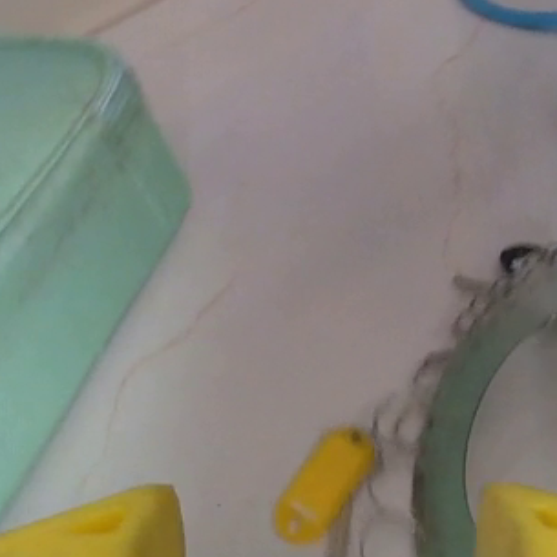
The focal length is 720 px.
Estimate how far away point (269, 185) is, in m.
0.385
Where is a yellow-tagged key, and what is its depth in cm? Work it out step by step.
Pixel: (325, 484)
Edge pixels: (285, 541), (363, 430)
Span in pixels = √((363 − 285)² + (541 − 430)²) = 136 px
Physical span ≈ 4.9 cm
Distance = focal length × physical span / span in pixels = 720 × 4.9 / 136 = 25.9 cm
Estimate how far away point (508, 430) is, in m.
0.269
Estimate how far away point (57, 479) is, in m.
0.298
